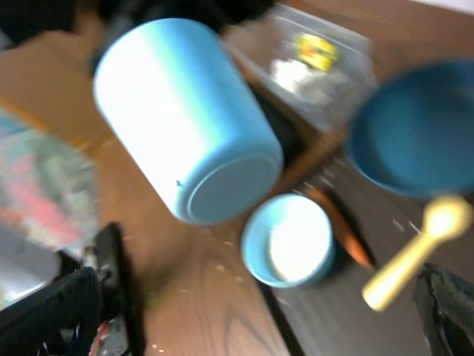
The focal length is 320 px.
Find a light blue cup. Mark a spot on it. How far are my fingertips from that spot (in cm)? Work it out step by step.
Where the fingertips would meet: pixel (251, 294), depth ~ 9.5 cm
Light blue cup: pixel (290, 208), depth ~ 43.9 cm
Ahead = object depth - fingertip depth = 43.9 - 9.5 = 34.4 cm
Right of the fingertips ~ 5.4 cm
Down from the fingertips ~ 0.9 cm
Straight-line distance = sqrt(ahead**2 + right**2 + down**2) = sqrt(34.4**2 + 5.4**2 + 0.9**2) = 34.8 cm
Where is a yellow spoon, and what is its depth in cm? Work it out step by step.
Location: (448, 212)
Edge pixels: (365, 299), (464, 199)
Apparent span = sqrt((464 - 365)**2 + (299 - 199)**2) = 141 px
Actual span ~ 15.8 cm
Depth = focal length * actual span / apparent span = 320 * 15.8 / 141 = 35.9 cm
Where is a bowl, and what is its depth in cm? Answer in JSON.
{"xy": [288, 246], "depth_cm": 44.2}
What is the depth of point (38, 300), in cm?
7.4
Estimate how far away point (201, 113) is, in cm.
13.9
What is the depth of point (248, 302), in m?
0.45
